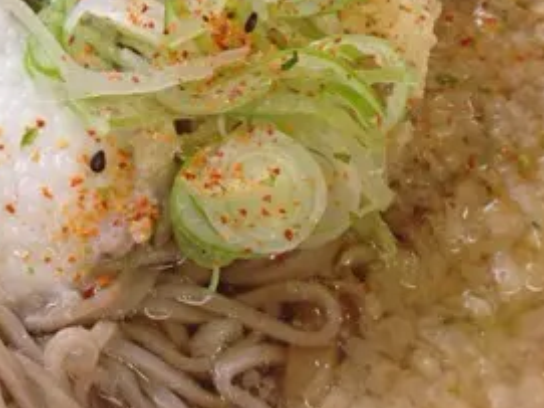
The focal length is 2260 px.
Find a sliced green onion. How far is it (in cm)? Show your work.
Pixel: (247, 197)
Endpoints: (173, 230), (322, 165)
Apparent span = √((322 - 173)² + (230 - 165)²) = 163 px
Physical span ≈ 2.1 cm
Distance = focal length · physical span / apparent span = 2260 · 2.1 / 163 = 29.1 cm
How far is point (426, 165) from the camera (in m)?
0.31
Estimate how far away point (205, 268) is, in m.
0.30
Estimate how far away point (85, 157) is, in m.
0.30
